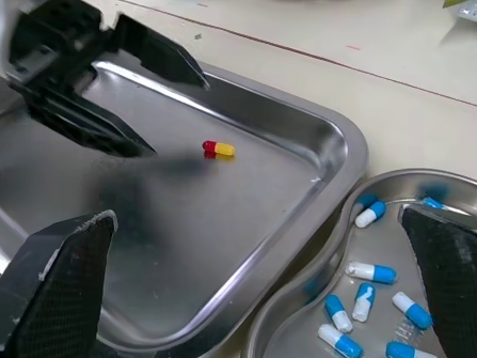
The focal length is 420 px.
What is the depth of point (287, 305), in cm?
19.2
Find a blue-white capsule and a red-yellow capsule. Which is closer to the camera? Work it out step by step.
Blue-white capsule: pixel (340, 342), depth ≈ 18.5 cm
Red-yellow capsule: pixel (210, 145), depth ≈ 28.9 cm
Comparison: 18.5 < 28.9
Closer to the camera: blue-white capsule
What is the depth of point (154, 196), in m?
0.27
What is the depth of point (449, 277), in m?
0.08
